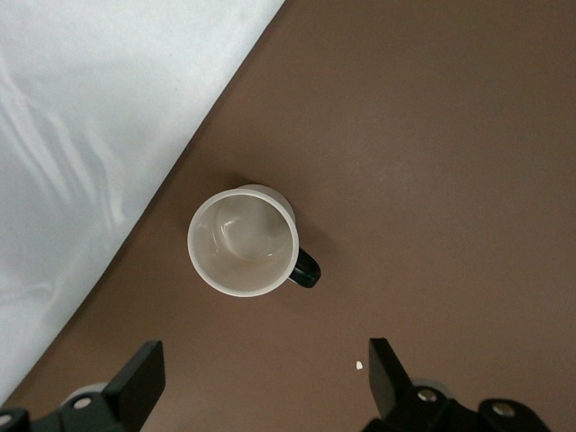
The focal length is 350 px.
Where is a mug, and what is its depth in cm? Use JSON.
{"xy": [244, 238], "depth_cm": 37.6}
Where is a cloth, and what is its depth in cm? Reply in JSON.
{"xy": [91, 118], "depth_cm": 36.3}
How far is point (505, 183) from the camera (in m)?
0.358
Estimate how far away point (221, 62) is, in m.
0.348
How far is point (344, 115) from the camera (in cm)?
35.3
